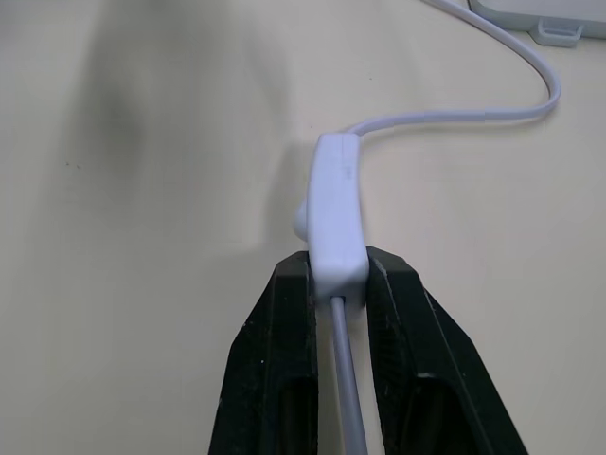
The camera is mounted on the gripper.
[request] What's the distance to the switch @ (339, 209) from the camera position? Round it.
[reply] 9 centimeters
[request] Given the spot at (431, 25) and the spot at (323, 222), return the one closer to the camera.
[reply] the spot at (323, 222)
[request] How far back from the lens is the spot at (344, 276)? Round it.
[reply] 8 centimeters
